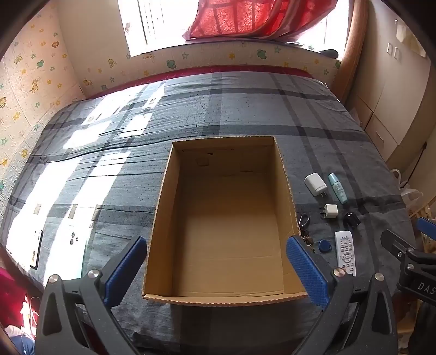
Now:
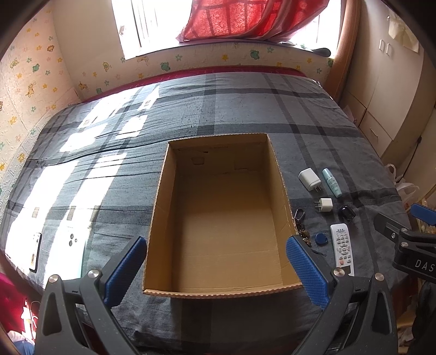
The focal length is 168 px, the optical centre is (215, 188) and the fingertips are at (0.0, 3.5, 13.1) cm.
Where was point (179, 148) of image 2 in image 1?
[183, 149]
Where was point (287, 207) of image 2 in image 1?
[291, 212]
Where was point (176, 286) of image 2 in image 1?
[177, 290]
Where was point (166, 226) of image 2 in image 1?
[168, 228]
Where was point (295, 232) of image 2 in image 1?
[298, 236]
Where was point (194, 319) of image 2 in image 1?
[193, 323]
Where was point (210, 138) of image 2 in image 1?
[215, 140]
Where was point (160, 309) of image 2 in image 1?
[160, 312]
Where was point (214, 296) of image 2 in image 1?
[215, 304]
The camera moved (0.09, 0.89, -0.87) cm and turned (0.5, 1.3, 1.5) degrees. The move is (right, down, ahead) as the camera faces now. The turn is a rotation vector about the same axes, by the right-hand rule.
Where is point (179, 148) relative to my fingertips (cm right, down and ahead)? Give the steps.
In image 1: (183, 149)
Lens distortion: small
Without the rotation = (183, 149) rotated by (-0.5, -1.3, -1.5) degrees = (178, 151)
Shift in y = 151 − 148 = 3 px, too small to triangulate
Estimated depth ≈ 35.7 cm
Right of the camera ≈ -7.9 cm
Down from the camera ≈ -8.8 cm
From the fingertips = (right, down, depth) − fingertips = (-7.9, -8.8, 35.7) − (0.0, 3.5, 13.1) = (-7.9, -12.3, 22.6) cm
Between the fingers? no
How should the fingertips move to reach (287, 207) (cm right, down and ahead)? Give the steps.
In image 1: (291, 212)
Lens distortion: small
Without the rotation = (291, 212) rotated by (-0.5, -1.3, -1.5) degrees = (287, 211)
Shift in y = 211 − 207 = 4 px, too small to triangulate
Estimated depth ≈ 24.9 cm
Right of the camera ≈ 11.4 cm
Down from the camera ≈ 2.9 cm
From the fingertips = (right, down, depth) − fingertips = (11.4, 2.9, 24.9) − (0.0, 3.5, 13.1) = (11.4, -0.6, 11.8) cm
Between the fingers? no
